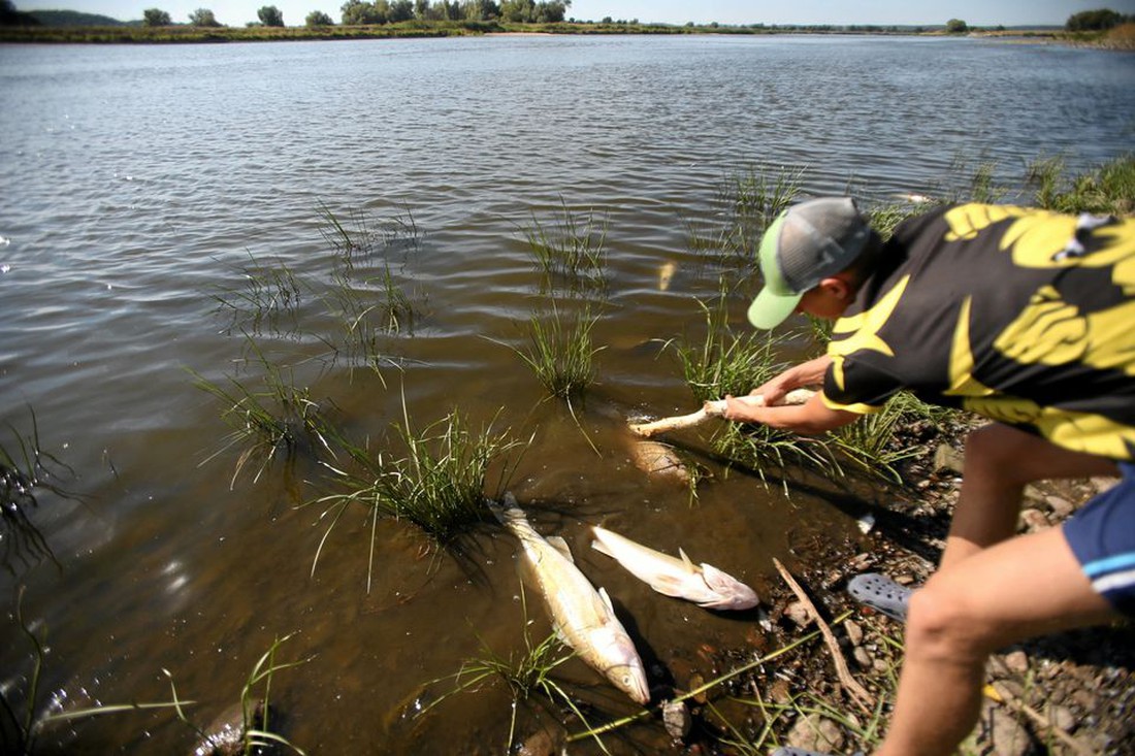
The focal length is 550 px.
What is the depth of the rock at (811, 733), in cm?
226.4
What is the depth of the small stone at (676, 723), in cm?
234.8
